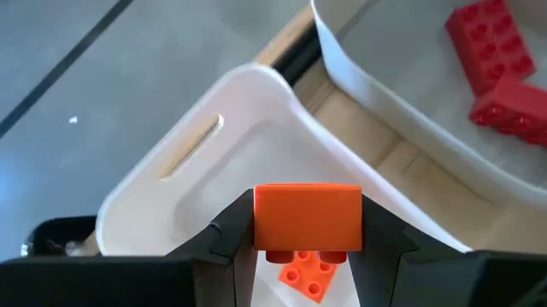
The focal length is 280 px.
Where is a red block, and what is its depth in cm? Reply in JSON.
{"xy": [481, 26], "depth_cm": 19.4}
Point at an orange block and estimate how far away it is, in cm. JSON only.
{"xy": [308, 213], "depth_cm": 7.9}
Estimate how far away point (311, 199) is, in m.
0.080
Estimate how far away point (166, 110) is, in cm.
114.1
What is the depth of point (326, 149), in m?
0.214
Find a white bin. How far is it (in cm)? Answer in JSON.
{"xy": [390, 56], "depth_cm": 21.9}
